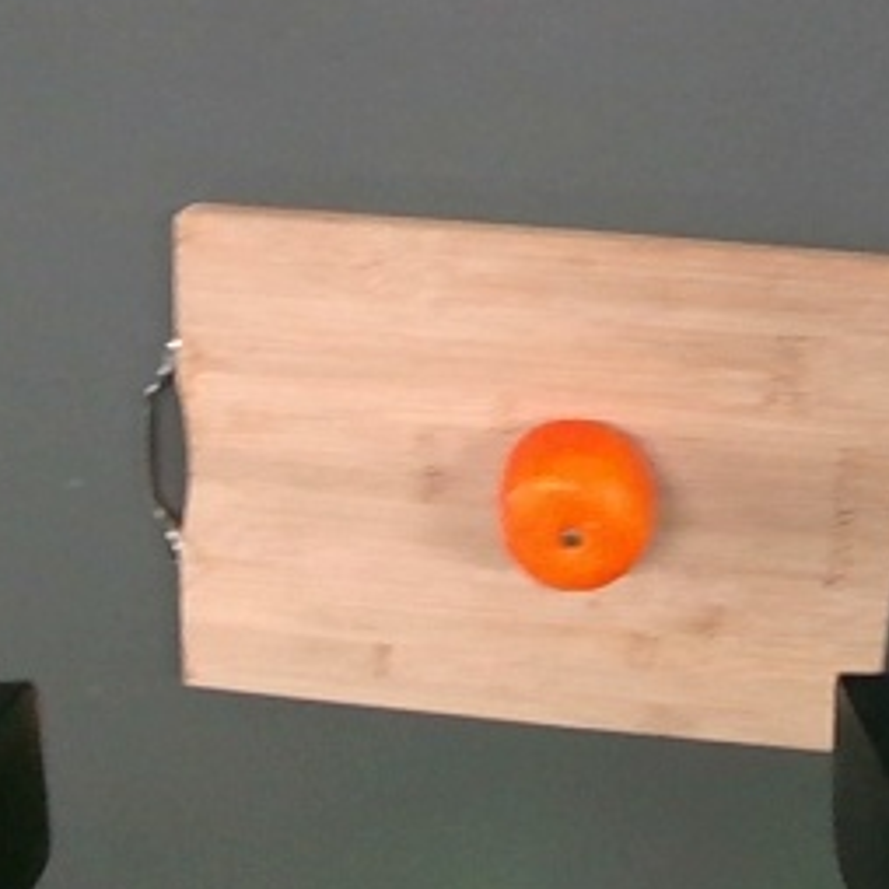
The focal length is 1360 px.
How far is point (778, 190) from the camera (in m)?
0.587
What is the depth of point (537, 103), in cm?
58.7
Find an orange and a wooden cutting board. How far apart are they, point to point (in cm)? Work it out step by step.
Orange: at (575, 474), depth: about 56.1 cm
Wooden cutting board: at (365, 362), depth: about 61.0 cm
Gap in the image plane: about 10.2 cm
Depth gap = 61.0 - 56.1 = 4.9 cm
Total distance = sqrt(gap in the image plane^2 + depth gap^2) = sqrt(10.2^2 + 4.9^2) = 11.3 cm
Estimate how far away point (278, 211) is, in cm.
60.6
